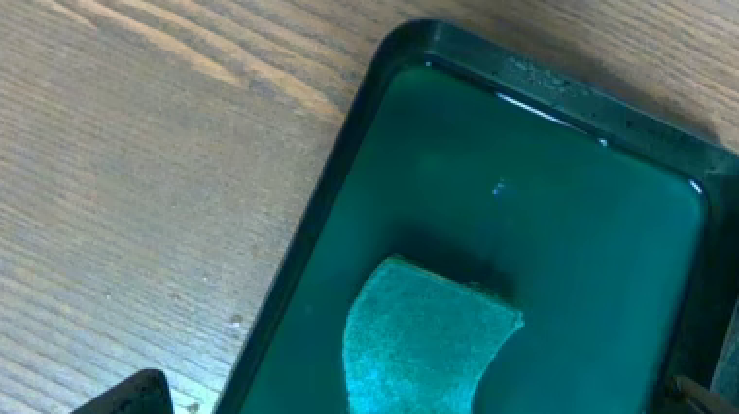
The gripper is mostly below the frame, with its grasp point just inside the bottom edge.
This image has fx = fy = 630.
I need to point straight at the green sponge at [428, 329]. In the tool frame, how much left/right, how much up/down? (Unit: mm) right: 7 / down: 102
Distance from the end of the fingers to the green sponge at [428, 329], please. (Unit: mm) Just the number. 176
